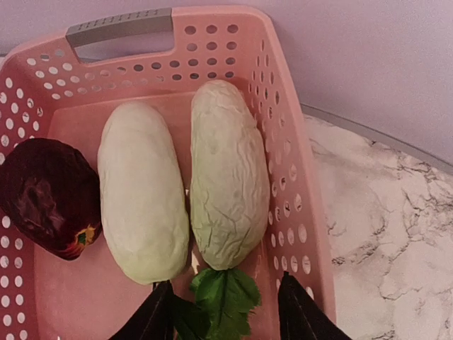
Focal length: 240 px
tcp to the red fruit along the approach axis, how far
4.1cm
how far to strafe and how far to raise or lower to aim at the red fruit
10.0cm left, 2.7cm up
What's the camera depth reading for the basket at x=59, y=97?
18.8cm
Which side of the fingers is the basket on, and how far over?
15.1cm left
